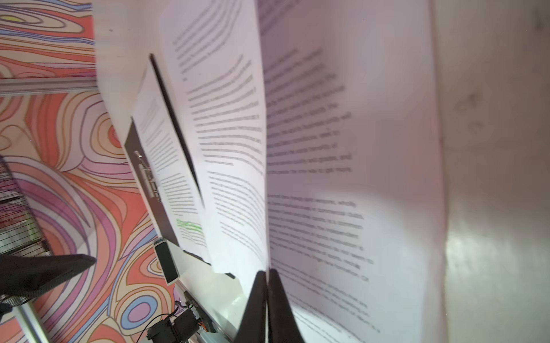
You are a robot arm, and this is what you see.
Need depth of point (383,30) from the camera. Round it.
The depth is 7 centimeters.

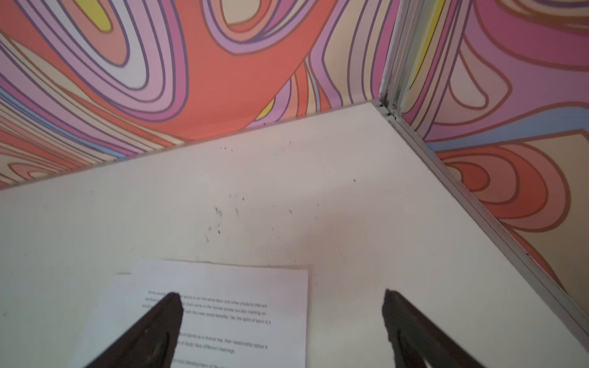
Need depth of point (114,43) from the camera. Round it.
The depth is 29 centimeters.

